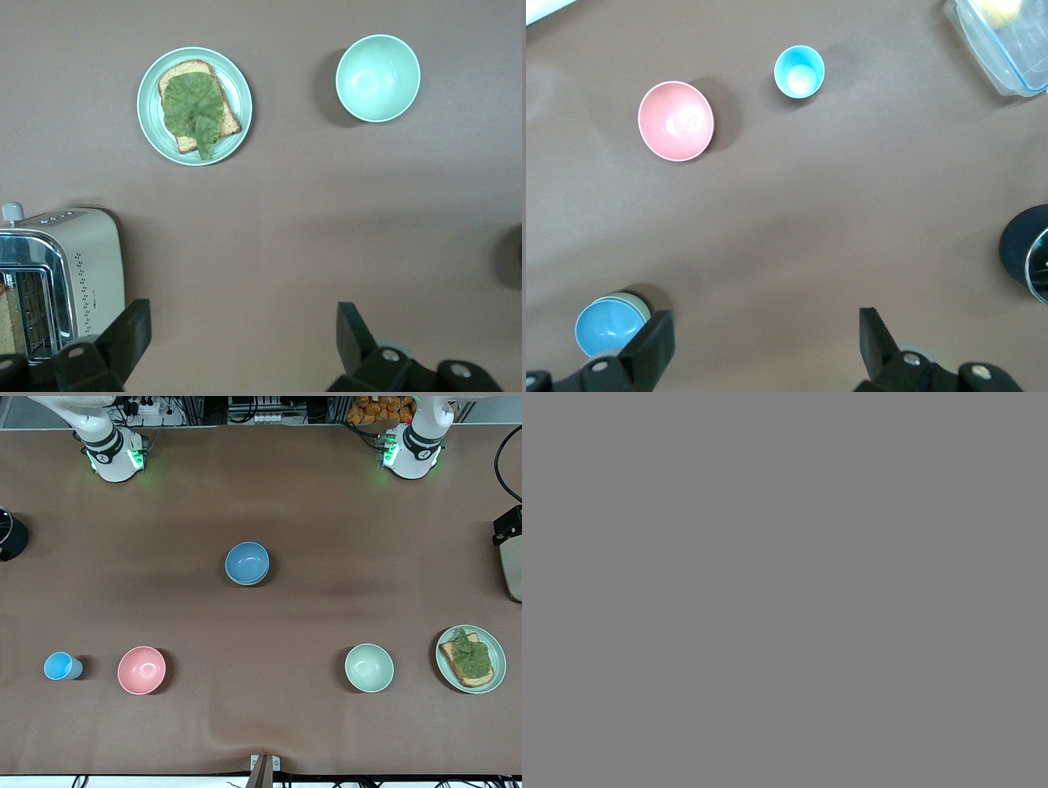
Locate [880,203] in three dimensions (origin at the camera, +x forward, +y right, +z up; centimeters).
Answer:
(58.8, 17.2, -1.1)

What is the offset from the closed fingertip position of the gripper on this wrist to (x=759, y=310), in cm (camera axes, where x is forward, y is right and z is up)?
(49.7, -5.1, -17.8)

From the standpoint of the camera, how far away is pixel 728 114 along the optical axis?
1.912ft

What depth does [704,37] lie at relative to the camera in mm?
559

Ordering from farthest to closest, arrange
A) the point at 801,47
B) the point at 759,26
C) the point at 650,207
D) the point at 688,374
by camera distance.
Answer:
the point at 688,374 → the point at 650,207 → the point at 759,26 → the point at 801,47

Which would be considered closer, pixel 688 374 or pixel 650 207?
pixel 650 207

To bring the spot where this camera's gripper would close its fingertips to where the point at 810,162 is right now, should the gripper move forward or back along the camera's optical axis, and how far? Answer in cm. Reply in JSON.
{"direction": "forward", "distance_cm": 42.2}

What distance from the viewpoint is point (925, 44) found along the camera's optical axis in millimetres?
526

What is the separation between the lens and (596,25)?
22.56 inches

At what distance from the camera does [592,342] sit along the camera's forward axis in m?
0.649

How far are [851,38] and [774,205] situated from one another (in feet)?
1.064

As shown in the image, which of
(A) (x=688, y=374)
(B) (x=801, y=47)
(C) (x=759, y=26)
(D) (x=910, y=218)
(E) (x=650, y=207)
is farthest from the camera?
(A) (x=688, y=374)

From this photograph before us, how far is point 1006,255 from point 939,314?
6.70 inches

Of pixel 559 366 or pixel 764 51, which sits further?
pixel 559 366

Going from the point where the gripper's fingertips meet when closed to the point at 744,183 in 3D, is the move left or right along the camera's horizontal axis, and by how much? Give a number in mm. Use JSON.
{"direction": "left", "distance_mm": 75}

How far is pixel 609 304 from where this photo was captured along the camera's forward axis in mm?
654

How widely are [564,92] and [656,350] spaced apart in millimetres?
665

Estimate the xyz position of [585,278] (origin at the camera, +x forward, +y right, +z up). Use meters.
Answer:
(0.688, -0.447, -0.179)

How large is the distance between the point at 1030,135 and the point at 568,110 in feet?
2.800

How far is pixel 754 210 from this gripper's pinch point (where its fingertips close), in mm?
457

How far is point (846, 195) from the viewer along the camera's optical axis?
59.2 centimetres

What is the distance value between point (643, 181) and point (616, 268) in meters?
0.209

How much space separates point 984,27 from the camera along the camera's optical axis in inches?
17.90

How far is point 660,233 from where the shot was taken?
647 mm

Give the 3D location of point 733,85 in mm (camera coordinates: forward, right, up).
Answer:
(571, -100, 203)

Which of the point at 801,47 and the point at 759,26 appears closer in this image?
the point at 801,47

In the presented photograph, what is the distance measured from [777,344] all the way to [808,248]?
0.228 meters
